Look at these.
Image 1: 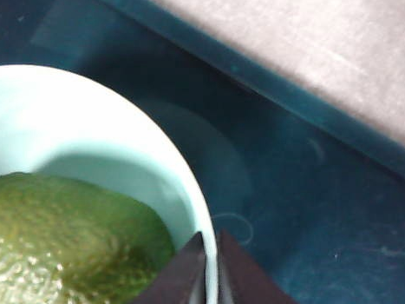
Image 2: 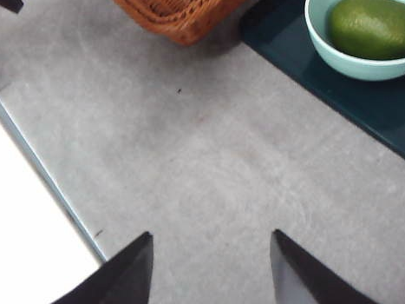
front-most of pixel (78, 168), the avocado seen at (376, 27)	The avocado seen at (376, 27)
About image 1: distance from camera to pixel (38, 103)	5 in
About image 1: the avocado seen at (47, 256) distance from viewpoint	5 in
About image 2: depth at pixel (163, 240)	13 in
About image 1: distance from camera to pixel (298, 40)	6 in
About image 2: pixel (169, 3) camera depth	17 in
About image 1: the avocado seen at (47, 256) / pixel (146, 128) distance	2 in
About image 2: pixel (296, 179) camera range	13 in
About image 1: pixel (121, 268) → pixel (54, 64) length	4 in
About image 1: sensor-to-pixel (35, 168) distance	6 in
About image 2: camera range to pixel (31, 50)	19 in
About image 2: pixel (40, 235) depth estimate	14 in
